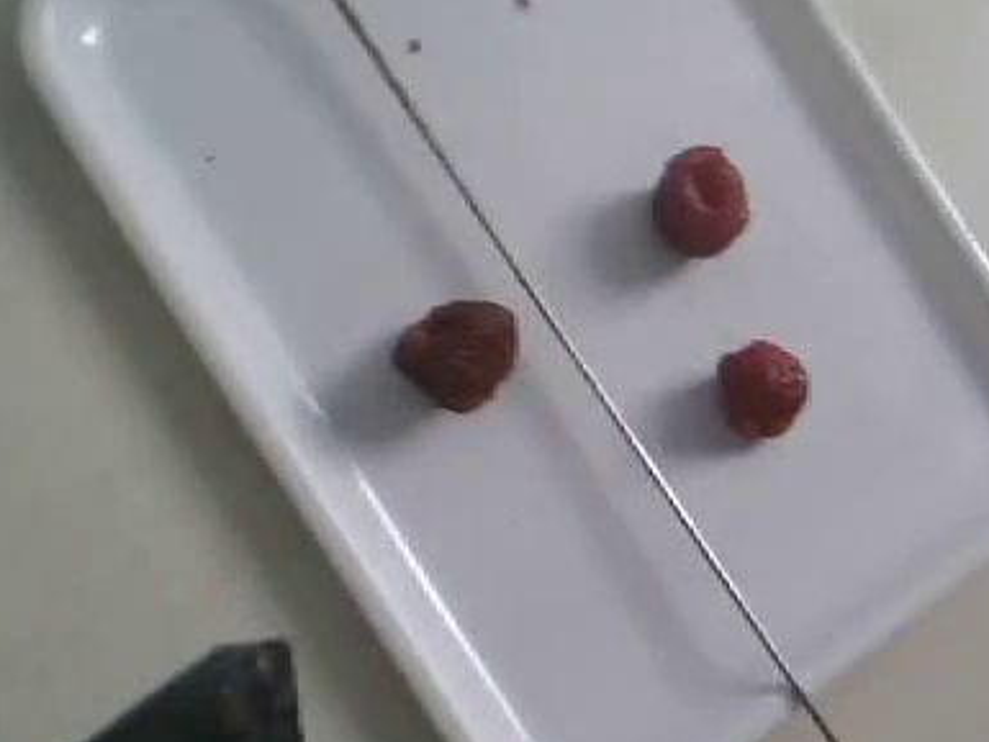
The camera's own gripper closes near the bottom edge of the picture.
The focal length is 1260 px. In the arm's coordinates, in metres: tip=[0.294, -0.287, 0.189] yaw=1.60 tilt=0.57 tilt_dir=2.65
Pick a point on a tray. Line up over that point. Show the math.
Tray: pixel (589, 3)
Where the gripper would land: (439, 620)
Offset right in the picture ≈ 0.037 m
Offset up in the picture ≈ 0.167 m
Picture right, in the arm's axes = (cos(yaw), sin(yaw)) = (cos(1.60), sin(1.60)) = (-0.029, 1.000)
Picture up, in the arm's axes = (-sin(yaw), cos(yaw)) = (-1.000, -0.029)
Move = offset right × picture right + offset up × picture up = 0.037 × (-0.029, 1.000) + 0.167 × (-1.000, -0.029) = (-0.168, 0.032) m
Target = tip + move = (0.294, -0.287) + (-0.168, 0.032) = (0.126, -0.255) m
Length of the move = √((-0.168)² + 0.032²) = 0.171 m
Already lined up (within 0.02 m)? 0.171 ≥ 0.02, so no
